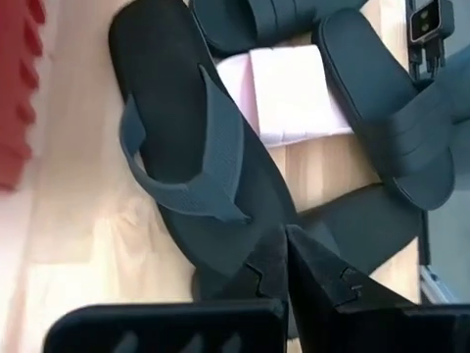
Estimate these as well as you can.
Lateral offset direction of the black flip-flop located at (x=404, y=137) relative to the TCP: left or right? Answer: Right, as far as I can tell.
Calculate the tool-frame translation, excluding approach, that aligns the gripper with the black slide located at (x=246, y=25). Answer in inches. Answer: Move the gripper 0.8 in to the left and 3.7 in up.
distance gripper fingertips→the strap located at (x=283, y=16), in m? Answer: 0.275 m away.
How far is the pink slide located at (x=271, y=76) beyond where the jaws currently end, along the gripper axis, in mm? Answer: I'd say 228 mm.
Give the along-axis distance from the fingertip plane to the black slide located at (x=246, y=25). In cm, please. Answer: It's 26.5 cm.
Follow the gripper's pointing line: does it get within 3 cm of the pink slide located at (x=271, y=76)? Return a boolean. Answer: false
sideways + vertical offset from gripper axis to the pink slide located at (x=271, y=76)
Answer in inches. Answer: The in-plane displacement from the gripper axis to the pink slide located at (x=271, y=76) amounts to 0.2 in to the right and 1.7 in up.
